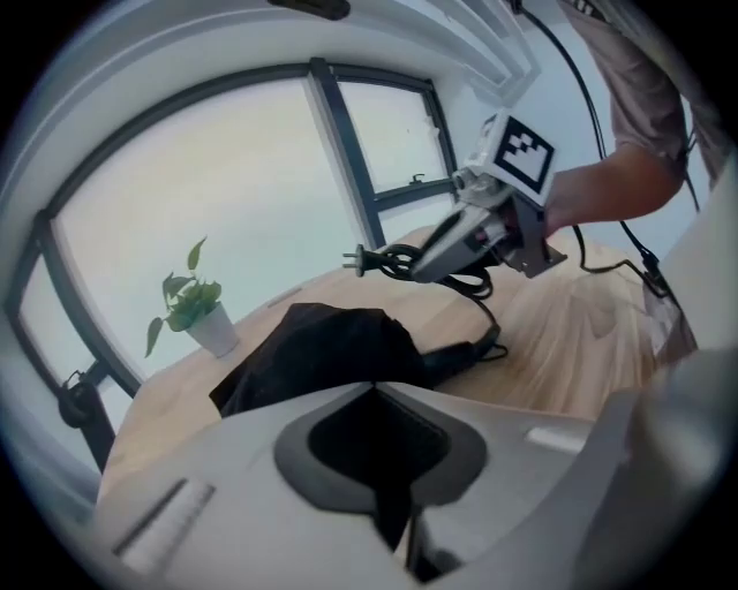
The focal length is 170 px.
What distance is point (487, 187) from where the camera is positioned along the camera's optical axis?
0.402 ft

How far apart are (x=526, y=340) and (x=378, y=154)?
1.137 m

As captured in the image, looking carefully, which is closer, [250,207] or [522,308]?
[522,308]

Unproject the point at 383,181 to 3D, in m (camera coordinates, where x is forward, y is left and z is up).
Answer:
(0.930, -0.071, 0.695)

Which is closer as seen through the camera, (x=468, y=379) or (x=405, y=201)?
(x=468, y=379)

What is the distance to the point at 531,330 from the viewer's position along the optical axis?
0.167m

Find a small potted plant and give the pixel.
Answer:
(195, 310)

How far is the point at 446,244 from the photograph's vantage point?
15.1cm

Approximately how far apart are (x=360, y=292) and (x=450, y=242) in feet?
0.853

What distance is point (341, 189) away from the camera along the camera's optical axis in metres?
0.841

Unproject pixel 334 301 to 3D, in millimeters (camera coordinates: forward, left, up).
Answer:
(384, 82, -10)

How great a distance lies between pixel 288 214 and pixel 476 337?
2.903ft

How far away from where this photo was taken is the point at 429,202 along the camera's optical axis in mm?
1127

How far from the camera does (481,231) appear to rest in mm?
133

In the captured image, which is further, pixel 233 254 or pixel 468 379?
pixel 233 254

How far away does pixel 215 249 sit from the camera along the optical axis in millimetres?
610

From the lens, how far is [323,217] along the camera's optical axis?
0.837m

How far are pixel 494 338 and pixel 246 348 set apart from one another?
0.446m
